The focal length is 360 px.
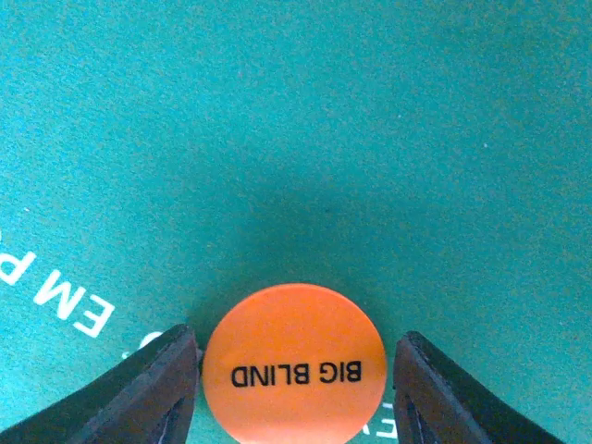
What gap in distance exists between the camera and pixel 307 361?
0.308 ft

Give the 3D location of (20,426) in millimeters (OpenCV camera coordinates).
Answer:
(-38, 28, 49)

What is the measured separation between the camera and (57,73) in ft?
0.29

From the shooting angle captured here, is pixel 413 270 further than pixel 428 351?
Yes

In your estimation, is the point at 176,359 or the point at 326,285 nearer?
the point at 176,359

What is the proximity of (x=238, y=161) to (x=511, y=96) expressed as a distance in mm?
74

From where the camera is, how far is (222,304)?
0.10 m

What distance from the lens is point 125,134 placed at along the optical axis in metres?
0.09

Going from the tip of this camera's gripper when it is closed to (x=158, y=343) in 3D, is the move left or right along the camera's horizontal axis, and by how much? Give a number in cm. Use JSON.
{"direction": "left", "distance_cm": 3.0}

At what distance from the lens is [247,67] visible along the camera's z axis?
9.0cm

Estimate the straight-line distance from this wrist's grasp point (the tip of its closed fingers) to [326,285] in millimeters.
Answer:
18

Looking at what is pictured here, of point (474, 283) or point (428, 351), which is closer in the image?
point (428, 351)

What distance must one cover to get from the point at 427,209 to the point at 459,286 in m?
0.02

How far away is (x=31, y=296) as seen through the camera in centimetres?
9.3

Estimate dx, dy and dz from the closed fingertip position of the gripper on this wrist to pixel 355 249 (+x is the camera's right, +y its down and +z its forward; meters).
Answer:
(0.015, -0.026, 0.001)

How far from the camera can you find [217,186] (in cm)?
9.3

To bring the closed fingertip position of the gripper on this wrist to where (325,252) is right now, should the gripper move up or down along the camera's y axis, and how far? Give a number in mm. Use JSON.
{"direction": "up", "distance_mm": 26}

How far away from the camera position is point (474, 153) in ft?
0.32

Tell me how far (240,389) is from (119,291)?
4.0 centimetres

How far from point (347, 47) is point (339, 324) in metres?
0.07

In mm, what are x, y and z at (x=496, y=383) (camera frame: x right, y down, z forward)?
(58, 47, 104)

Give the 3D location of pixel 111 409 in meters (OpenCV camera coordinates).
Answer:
(-0.028, 0.029, 0.054)

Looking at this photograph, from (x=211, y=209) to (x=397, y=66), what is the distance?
6.0 cm

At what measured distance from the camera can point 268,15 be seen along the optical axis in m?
0.09
